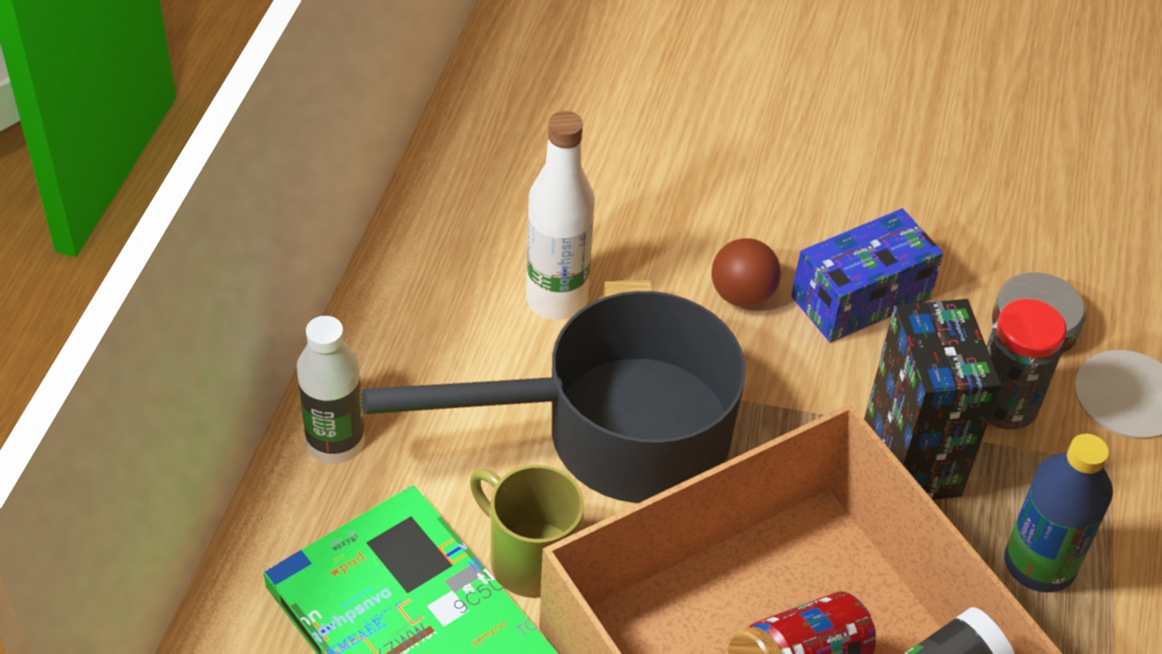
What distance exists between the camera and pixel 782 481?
156.9cm

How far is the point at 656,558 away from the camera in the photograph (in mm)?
1543

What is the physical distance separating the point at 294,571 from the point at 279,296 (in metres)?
0.242

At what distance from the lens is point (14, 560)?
1.185 meters

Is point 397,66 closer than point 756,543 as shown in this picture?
No

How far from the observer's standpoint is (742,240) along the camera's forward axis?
5.705 ft

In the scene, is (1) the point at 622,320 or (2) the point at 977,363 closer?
(2) the point at 977,363

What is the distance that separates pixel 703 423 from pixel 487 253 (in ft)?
0.951

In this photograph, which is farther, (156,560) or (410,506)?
(410,506)

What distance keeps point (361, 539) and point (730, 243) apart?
1.512 ft

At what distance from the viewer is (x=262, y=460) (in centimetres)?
162.7

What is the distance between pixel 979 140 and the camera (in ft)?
6.337

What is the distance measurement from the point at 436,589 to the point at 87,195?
1687 millimetres

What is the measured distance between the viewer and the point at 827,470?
5.253ft

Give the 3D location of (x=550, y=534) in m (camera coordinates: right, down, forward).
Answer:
(-0.026, 0.181, 1.585)

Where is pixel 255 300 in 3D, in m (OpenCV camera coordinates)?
(-0.274, -0.023, 1.534)

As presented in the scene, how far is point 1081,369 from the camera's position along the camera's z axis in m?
1.730

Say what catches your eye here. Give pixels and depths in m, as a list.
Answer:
- box (934, 393): 1.504 m
- jar (1024, 359): 1.606 m
